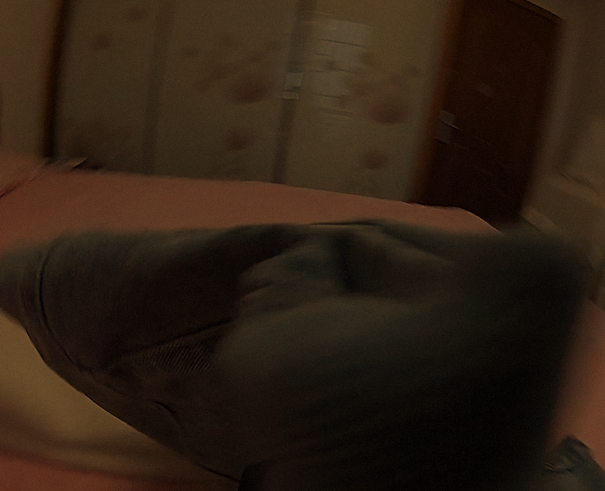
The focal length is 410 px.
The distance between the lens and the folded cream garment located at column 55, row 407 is 0.28 m.
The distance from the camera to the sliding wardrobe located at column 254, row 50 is 1.92 m.
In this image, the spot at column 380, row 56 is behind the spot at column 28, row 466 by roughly 1.70 m.
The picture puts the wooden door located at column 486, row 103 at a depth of 2.57 m.
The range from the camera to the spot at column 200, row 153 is 2.07 m.
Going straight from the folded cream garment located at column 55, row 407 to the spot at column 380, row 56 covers 2.10 m.
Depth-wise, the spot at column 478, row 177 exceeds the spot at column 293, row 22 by 0.86 m.
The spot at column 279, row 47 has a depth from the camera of 1.93 m.
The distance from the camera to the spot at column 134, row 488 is 0.25 m.
